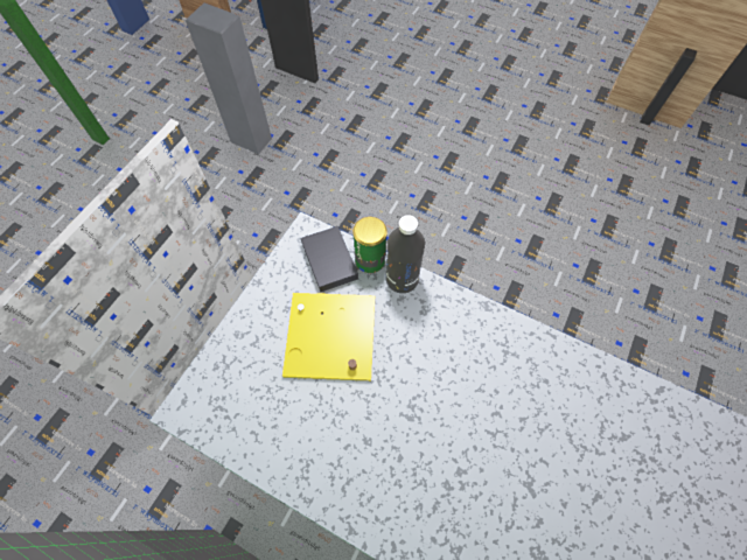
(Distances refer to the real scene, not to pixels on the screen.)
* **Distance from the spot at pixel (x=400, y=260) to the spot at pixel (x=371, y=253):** 0.085 meters
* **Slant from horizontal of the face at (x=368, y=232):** 0 degrees
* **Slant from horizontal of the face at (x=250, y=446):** 0 degrees
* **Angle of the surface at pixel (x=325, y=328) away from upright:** 90 degrees
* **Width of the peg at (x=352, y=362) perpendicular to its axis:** 0.016 meters
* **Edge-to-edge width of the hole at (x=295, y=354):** 0.028 meters
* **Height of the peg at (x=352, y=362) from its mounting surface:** 0.021 meters
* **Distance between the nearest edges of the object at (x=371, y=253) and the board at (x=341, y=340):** 0.053 meters
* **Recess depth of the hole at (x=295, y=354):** 0.005 meters
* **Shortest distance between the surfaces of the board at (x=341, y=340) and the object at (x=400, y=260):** 0.037 meters
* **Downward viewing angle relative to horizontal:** 63 degrees
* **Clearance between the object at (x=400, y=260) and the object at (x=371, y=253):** 0.012 meters
